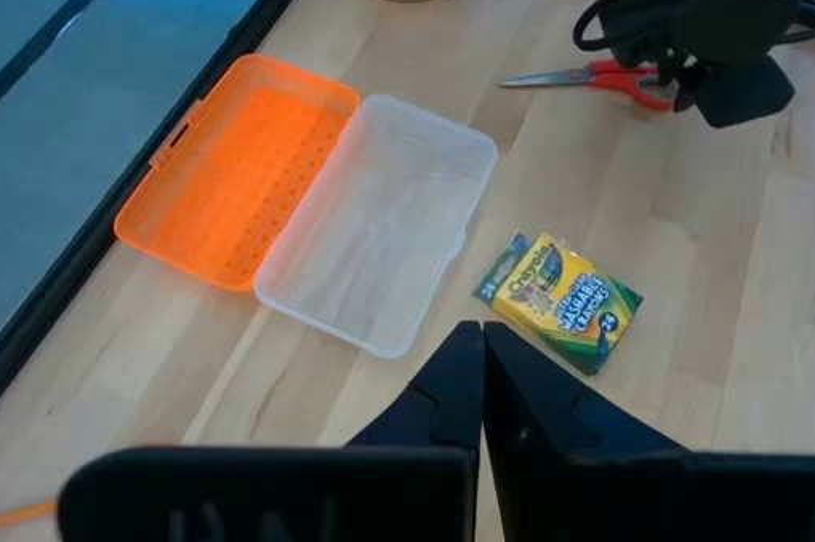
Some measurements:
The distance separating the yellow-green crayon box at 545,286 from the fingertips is 31.4 cm.
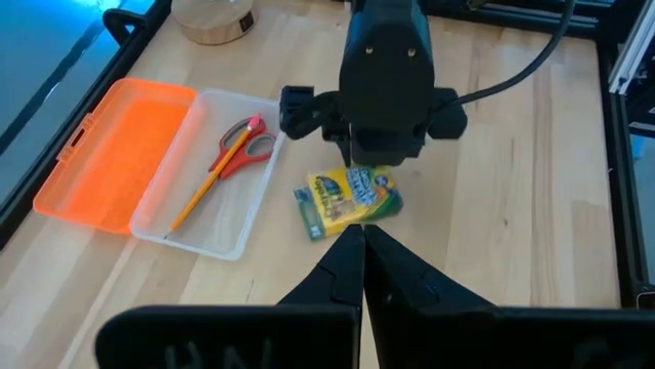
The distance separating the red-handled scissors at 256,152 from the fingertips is 35.9 cm.
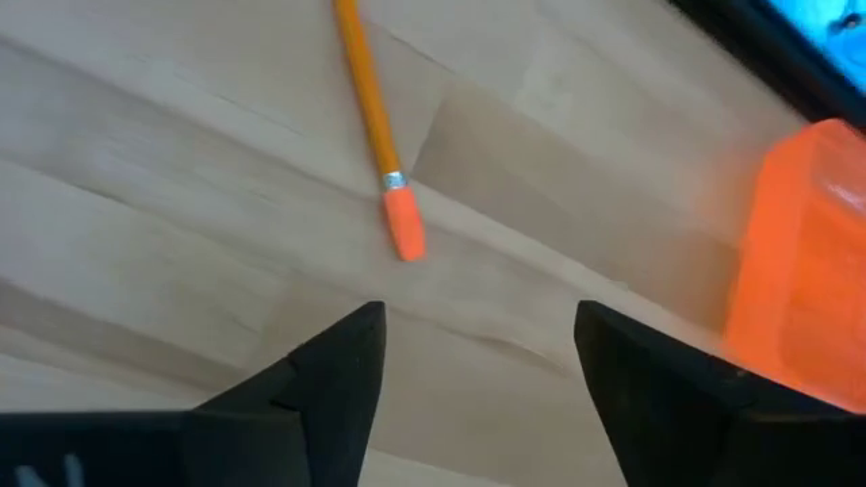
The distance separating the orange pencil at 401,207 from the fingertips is 6.4 cm.
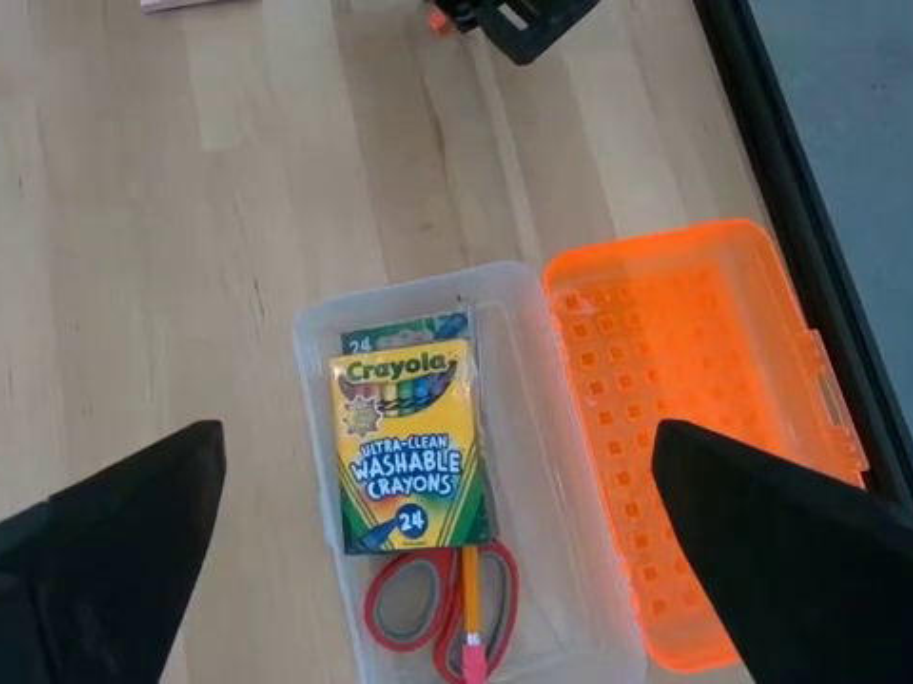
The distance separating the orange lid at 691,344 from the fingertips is 30.0 cm.
